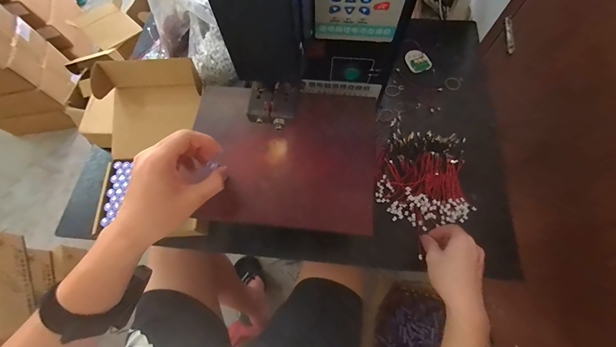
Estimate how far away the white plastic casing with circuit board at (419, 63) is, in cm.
60.6
